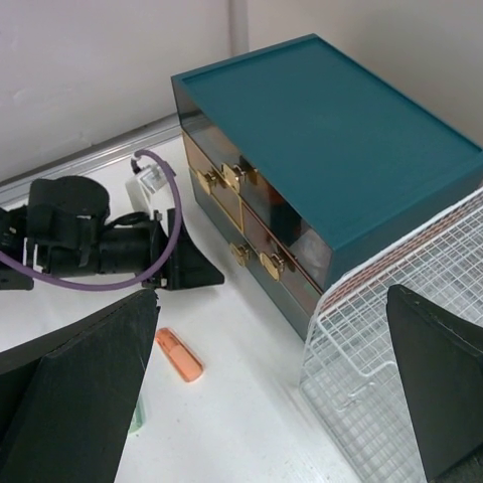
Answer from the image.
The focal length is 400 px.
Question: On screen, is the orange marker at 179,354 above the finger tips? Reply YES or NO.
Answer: NO.

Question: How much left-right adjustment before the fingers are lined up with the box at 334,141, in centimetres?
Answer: 6.0 cm to the right.

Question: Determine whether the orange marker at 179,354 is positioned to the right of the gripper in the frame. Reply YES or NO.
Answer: NO.

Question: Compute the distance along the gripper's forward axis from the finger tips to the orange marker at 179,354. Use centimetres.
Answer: 13.8 cm.

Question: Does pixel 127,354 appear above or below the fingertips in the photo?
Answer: Below.

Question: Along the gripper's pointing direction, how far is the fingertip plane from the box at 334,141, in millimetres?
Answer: 286 mm.

